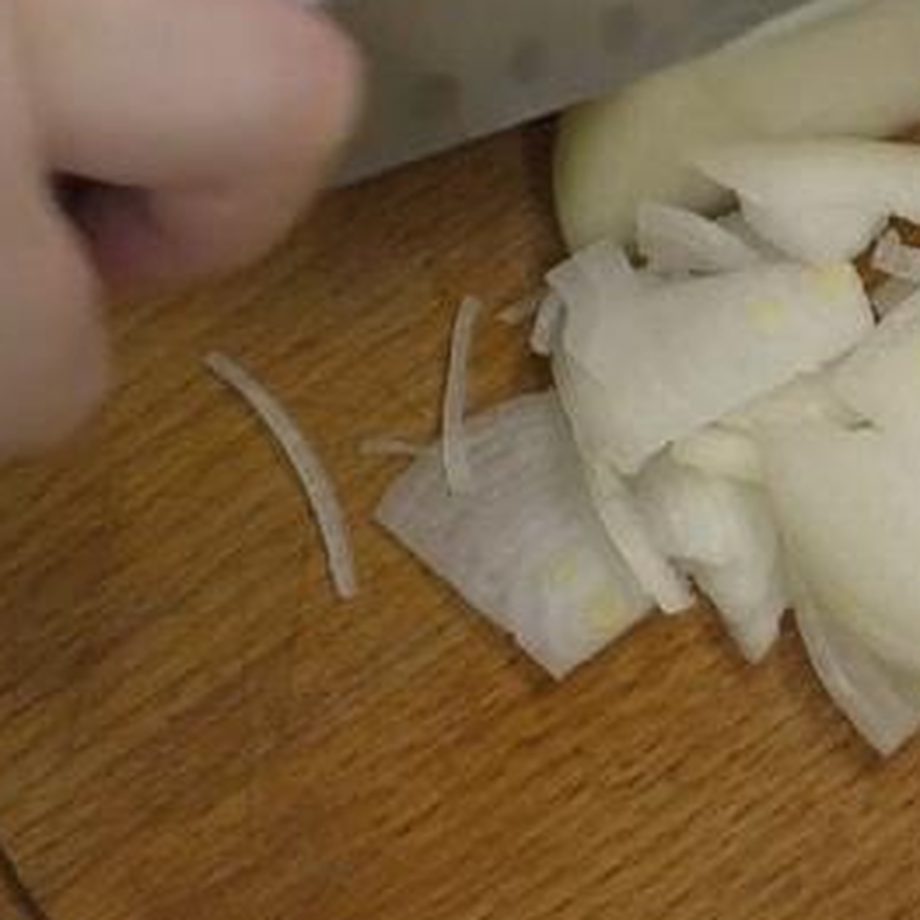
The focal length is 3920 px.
Input: Jaw opening for the thin onion sliver at (299, 466)? Use centimeters.
Output: ~0.4 cm
Input: how long is the thin onion sliver at (299, 466) actually, not in the image
Use centimeters.
Output: ~3.8 cm
